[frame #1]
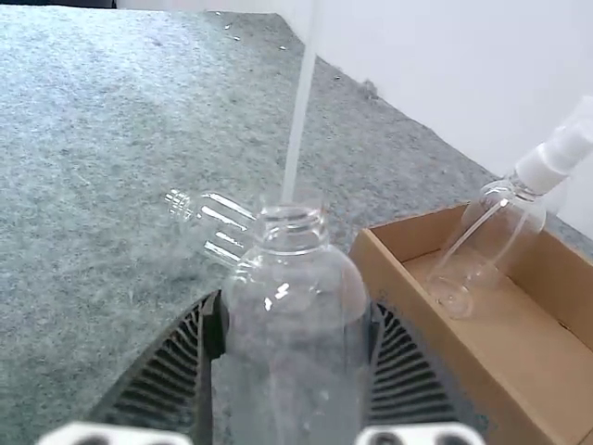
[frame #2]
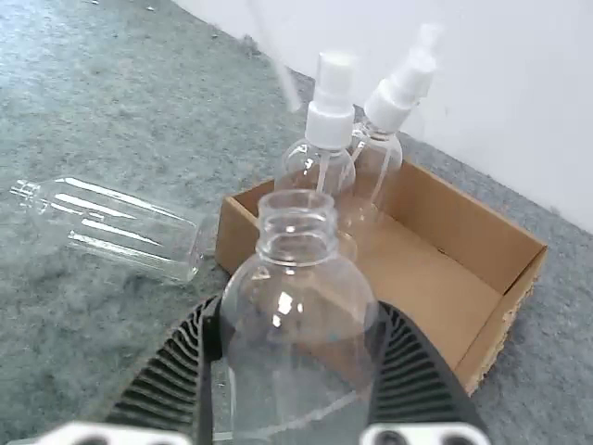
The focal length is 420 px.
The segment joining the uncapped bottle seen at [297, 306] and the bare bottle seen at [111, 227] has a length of 9 inches.
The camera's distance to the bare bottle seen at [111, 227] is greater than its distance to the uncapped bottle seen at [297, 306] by 8 inches.
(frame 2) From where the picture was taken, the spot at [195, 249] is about 12 inches away.
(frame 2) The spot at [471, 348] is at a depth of 11 inches.
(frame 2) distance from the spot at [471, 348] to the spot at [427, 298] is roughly 2 inches
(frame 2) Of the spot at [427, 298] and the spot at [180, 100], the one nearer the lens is the spot at [427, 298].
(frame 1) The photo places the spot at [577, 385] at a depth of 11 inches.
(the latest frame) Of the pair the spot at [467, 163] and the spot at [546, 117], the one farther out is the spot at [467, 163].
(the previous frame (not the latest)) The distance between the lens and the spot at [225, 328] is 5 inches.
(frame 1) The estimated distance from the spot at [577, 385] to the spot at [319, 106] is 15 inches.
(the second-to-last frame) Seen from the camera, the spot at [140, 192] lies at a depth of 12 inches.
